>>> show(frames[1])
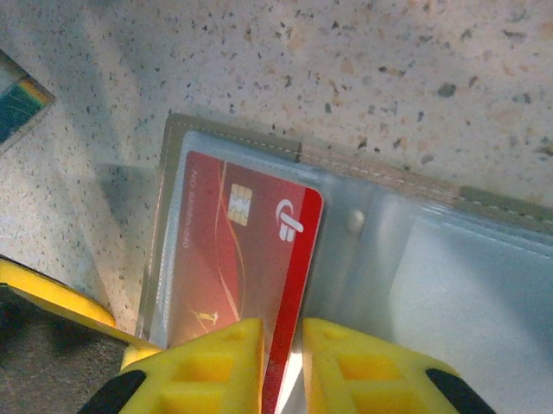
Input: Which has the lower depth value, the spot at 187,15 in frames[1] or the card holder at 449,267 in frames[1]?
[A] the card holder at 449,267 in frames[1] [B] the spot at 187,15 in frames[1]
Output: [A]
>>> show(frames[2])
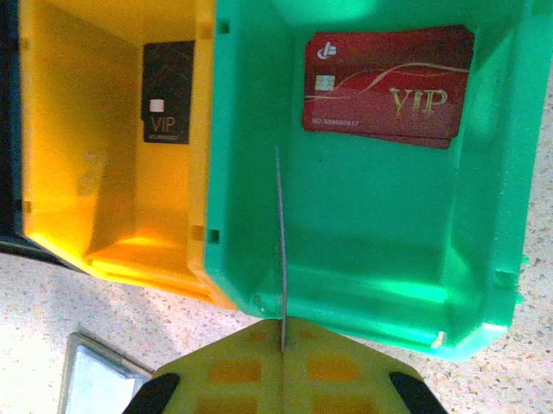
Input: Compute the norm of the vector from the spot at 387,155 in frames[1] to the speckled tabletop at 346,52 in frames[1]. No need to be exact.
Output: 3 centimeters
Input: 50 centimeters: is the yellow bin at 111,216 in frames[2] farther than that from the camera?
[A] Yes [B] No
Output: [B]
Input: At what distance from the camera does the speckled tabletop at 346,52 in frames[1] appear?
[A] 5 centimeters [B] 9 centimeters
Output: [B]
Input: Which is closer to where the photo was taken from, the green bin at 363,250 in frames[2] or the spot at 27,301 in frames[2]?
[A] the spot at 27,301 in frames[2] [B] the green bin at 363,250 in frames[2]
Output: [B]
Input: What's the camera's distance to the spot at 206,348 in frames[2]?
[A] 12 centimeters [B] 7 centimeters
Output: [B]
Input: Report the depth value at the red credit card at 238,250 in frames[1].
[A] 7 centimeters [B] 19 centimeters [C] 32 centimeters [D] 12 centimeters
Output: [D]
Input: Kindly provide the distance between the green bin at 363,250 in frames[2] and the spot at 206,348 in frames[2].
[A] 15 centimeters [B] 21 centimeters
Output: [A]
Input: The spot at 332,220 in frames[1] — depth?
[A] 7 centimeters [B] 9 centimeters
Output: [B]
